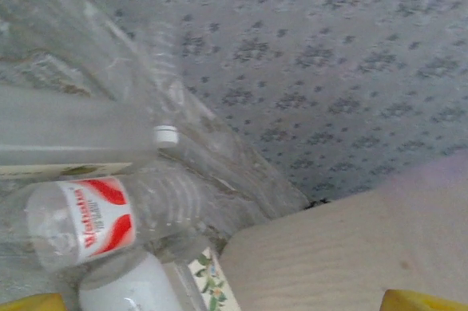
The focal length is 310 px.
### Looking across the image horizontally, which side of the white bottle at x=129, y=303 are the gripper fingers on?
Options: left | right
right

### With the plastic bottle at x=74, y=222 held fixed, is a leftward move what the gripper needs to line up with it?
Options: No | Yes
Yes

### Which direction on screen, down or up, brings the white bottle at x=129, y=303 to the plastic bottle at x=74, y=222?
Options: up | down
up

